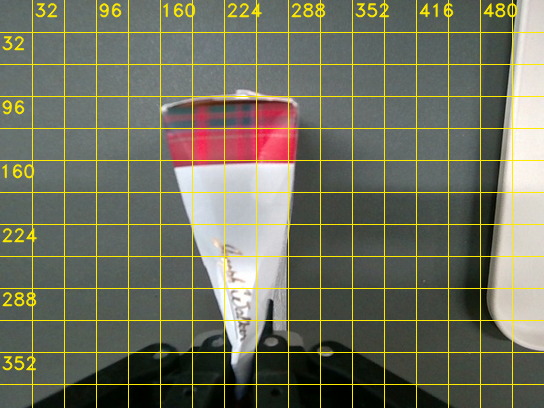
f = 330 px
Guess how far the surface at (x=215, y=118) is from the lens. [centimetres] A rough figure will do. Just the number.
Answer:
11
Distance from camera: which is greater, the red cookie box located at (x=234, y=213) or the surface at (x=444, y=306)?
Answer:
surface at (x=444, y=306)
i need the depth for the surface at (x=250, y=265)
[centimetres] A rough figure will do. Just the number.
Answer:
11
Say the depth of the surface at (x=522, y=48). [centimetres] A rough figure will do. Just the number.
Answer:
18
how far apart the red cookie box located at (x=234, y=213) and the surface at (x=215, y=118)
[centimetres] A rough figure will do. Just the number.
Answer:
3
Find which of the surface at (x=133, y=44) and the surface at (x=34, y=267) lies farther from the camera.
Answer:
surface at (x=34, y=267)
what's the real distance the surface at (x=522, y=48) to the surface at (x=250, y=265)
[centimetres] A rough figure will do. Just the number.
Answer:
19
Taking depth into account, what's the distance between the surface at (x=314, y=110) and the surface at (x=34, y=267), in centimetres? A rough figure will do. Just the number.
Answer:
22
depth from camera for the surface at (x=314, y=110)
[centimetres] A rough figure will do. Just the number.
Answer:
20
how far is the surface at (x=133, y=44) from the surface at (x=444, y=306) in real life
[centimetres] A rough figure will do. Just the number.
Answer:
25
